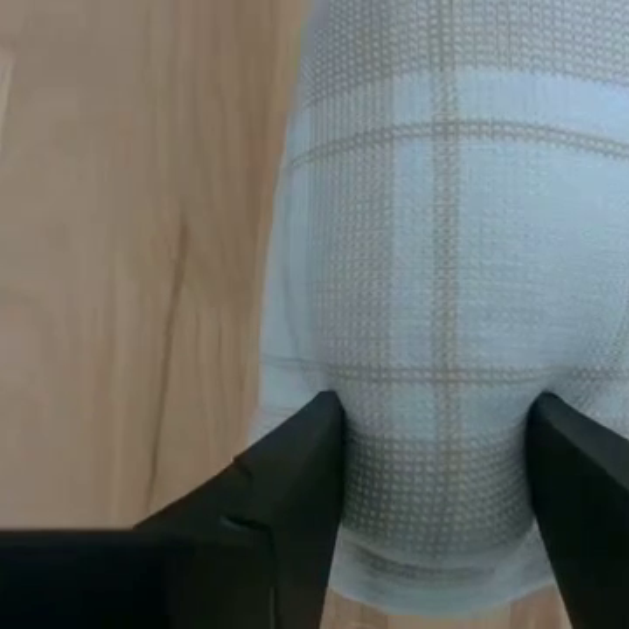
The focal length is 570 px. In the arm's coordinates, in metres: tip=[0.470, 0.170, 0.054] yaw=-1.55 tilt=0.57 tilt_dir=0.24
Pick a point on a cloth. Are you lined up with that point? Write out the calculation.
Cloth: at (495, 271)
Where the gripper would land: (442, 413)
Gap right in the picture ~ 0.009 m
Gap up in the picture ~ 0.023 m
Picture right, in the arm's axes = (cos(yaw), sin(yaw)) = (cos(-1.55), sin(-1.55)) = (0.021, -1.000)
Picture up, in the arm's axes = (-sin(yaw), cos(yaw)) = (1.000, 0.021)
Move = gap right * picture right + gap up * picture up = 0.009 * (0.021, -1.000) + 0.023 * (1.000, 0.021) = (0.023, -0.009) m
New position = tip + move = (0.470, 0.170) + (0.023, -0.009) = (0.493, 0.161) m
Length of the move = sqrt(0.023**2 + (-0.009)**2) = 0.025 m
Lined up (within 0.02 m)? 0.025 >= 0.02, so no
